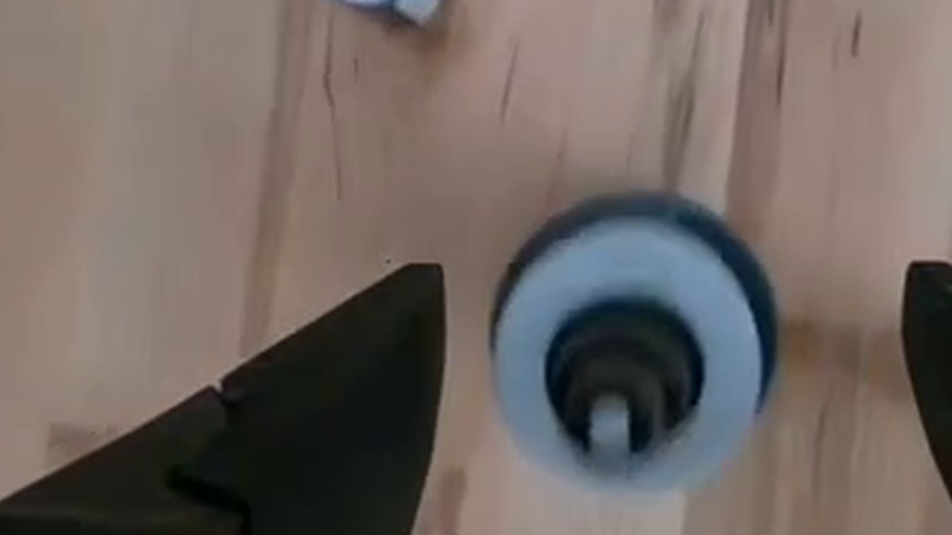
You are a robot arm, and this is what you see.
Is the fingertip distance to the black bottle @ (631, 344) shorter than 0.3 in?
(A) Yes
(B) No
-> (B)
